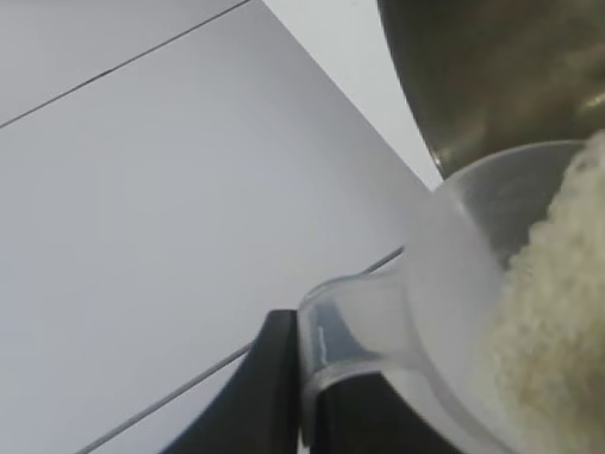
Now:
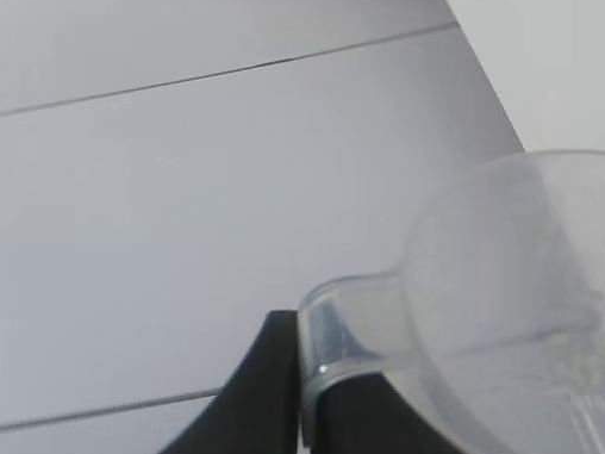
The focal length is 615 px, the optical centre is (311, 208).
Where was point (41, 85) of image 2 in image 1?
out of view
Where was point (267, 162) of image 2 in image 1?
[96, 186]
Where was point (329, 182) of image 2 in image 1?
[164, 181]
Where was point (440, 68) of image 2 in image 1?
[228, 32]
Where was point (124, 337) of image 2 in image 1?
[17, 416]
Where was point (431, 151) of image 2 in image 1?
[250, 113]
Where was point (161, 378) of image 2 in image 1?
[70, 438]
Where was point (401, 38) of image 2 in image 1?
[182, 16]
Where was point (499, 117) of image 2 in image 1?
[300, 57]
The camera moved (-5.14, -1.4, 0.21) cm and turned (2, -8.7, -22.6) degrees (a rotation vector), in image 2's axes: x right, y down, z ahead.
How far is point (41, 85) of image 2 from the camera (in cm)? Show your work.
Match in image 1: out of view, so can't triangulate
Depth by eye ~ 63.9 cm
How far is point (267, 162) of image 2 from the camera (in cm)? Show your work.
Match in image 1: (96, 186)
Lens distortion: small
Corrected for the turn = (96, 186) rotated by (-2, 8.7, 22.6) degrees = (214, 147)
Disparity in x = 214 - 267 = -53 px
Pixels from centre = 214 - 311 = -97 px
Depth = (focal length * move right - pixels from centre * move ahead) / disparity = (615 * (-5.14) - (-97) * 0.21) / (-53) = (-3161.1 - (-20.37)) / (-53) = -3140.73 / (-53) = 59.3 cm
